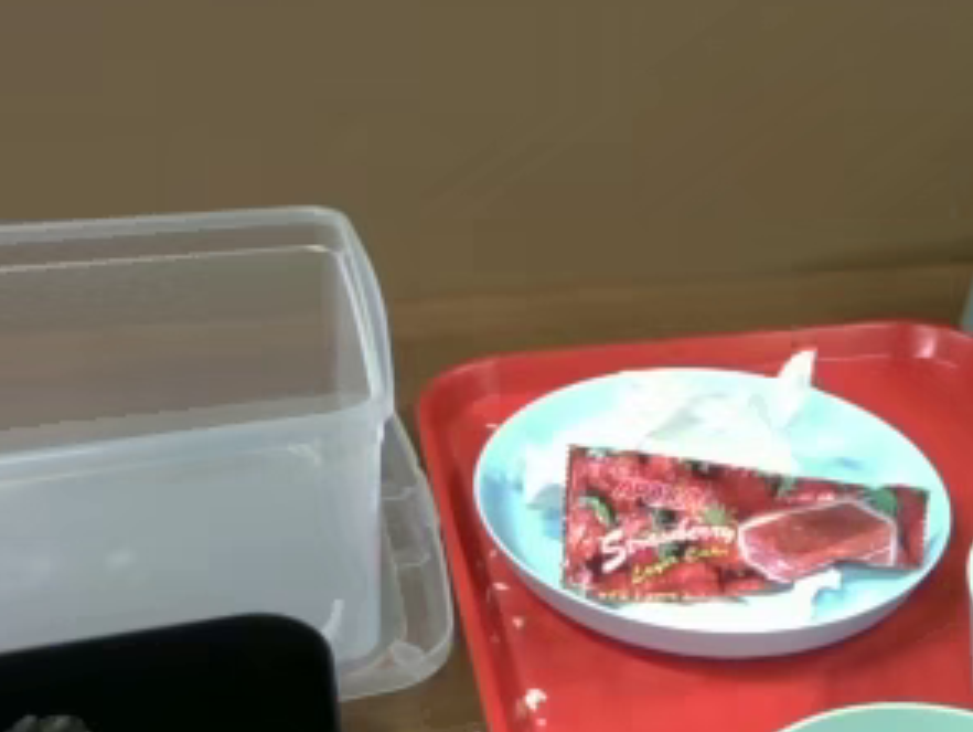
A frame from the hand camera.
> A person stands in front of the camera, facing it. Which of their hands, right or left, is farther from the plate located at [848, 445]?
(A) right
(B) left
(A)
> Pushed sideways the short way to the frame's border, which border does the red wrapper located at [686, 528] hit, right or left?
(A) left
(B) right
(B)
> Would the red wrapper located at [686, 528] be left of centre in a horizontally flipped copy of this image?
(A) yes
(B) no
(A)
